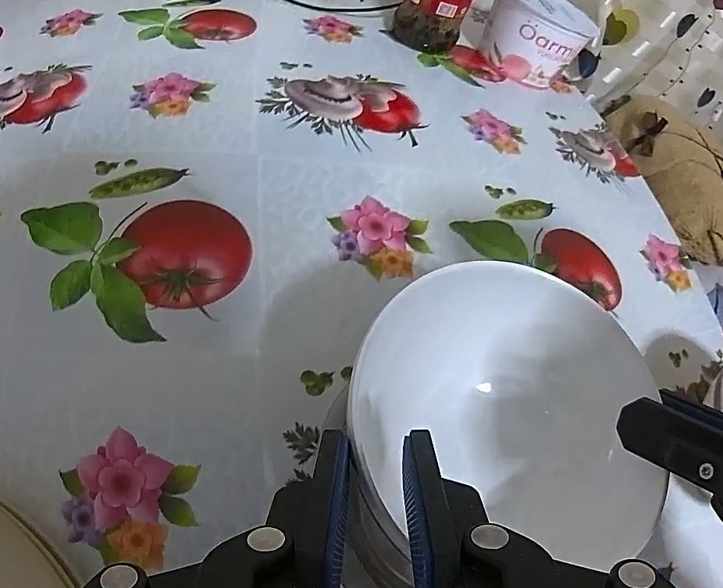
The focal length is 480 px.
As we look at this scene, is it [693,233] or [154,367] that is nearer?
[154,367]

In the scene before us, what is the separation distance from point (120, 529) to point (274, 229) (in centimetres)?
16.2

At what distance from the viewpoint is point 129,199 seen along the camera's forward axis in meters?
0.233

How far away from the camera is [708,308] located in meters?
0.308

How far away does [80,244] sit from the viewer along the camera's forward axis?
21.0cm

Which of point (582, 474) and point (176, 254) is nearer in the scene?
point (582, 474)

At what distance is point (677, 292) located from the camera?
31.7 cm

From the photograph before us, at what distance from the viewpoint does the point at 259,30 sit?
1.184 feet

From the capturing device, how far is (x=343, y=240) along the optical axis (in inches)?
9.99

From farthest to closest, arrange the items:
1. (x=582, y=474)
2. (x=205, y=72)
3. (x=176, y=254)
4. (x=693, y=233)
(x=693, y=233) > (x=205, y=72) > (x=176, y=254) > (x=582, y=474)

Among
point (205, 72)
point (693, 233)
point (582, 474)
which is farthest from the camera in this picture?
point (693, 233)

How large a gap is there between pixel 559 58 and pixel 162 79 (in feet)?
1.153

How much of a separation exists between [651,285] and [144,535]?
353mm

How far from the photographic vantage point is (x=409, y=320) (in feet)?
0.498

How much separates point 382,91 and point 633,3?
1.426 feet

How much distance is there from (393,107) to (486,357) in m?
0.229

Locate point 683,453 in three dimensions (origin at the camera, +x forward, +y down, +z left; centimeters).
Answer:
(11.6, 4.7, -9.8)

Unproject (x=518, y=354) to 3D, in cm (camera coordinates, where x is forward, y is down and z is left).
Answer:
(17.7, 2.3, -6.0)

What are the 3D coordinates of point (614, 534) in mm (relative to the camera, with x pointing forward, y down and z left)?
(128, 78, -84)

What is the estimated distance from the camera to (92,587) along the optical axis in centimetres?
5.9

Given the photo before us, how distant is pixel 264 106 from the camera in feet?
0.985

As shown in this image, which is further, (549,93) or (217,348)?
(549,93)

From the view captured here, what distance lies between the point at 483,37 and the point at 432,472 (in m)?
0.463
